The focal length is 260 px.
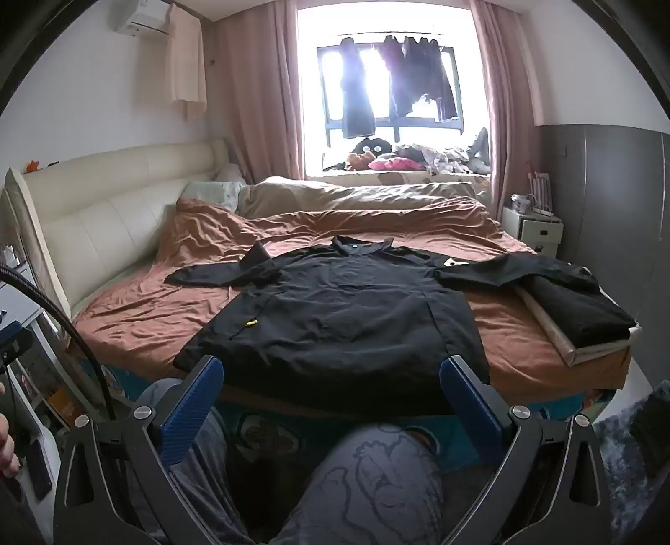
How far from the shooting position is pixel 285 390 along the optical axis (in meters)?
0.35

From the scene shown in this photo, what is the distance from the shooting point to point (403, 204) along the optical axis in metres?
1.27

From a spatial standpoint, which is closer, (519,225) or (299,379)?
(299,379)

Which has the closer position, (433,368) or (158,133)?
(433,368)

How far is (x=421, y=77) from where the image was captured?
161.7 centimetres

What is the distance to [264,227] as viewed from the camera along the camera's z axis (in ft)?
4.23

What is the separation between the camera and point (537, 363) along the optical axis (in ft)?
1.01

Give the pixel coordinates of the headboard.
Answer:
(104, 210)

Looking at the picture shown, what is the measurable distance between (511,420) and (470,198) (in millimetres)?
1406

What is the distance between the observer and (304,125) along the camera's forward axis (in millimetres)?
1702

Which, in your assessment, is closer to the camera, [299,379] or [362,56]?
[299,379]

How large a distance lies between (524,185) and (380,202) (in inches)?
47.12

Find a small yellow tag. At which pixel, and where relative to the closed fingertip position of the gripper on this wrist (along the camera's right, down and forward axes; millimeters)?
[251,323], offset (-139, 35, 315)

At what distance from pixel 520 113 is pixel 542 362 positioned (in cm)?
193.8

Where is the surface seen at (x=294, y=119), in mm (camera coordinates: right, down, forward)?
(-253, -1146, 1615)

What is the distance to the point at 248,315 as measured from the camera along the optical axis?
1.542 ft

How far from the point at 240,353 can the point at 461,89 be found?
8.787 ft

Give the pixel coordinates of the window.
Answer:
(394, 88)

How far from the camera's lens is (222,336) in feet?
1.31

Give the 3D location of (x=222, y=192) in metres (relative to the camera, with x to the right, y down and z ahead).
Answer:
(-0.632, -0.524, 1.405)
